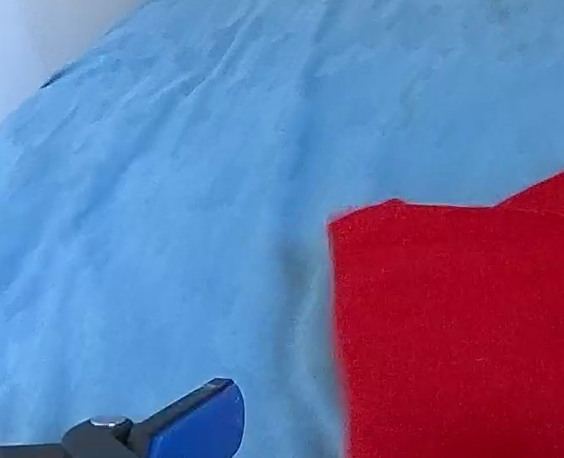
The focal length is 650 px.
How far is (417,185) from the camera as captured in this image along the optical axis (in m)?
0.32

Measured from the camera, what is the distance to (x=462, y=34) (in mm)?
483

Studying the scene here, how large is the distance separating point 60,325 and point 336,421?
0.520ft

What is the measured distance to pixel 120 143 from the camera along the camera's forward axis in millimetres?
464

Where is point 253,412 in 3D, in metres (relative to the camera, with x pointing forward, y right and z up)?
(0.230, -0.012, -0.066)

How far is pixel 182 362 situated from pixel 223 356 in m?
0.02

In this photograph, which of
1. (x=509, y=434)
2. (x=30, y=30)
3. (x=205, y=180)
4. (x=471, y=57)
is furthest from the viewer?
(x=30, y=30)

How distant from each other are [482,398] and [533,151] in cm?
18.3

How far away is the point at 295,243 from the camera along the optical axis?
0.31 m

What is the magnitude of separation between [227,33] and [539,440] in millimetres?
545

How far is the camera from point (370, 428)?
0.18 metres

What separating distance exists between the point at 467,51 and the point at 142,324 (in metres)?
0.31

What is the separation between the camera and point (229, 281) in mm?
298

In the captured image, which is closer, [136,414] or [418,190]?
[136,414]

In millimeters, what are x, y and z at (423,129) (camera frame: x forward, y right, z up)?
(368, 81, 58)

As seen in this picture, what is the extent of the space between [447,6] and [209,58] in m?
0.22

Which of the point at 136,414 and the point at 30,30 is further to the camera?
the point at 30,30

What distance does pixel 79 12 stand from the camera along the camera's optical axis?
1.03 meters

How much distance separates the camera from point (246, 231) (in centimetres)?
32.8

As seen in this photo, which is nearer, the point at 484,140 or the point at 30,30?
the point at 484,140

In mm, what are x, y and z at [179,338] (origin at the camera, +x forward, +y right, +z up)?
(275, -45, -46)

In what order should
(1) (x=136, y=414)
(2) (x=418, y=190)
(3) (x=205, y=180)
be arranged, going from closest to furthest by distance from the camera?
(1) (x=136, y=414) → (2) (x=418, y=190) → (3) (x=205, y=180)

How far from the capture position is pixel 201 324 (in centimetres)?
27.9
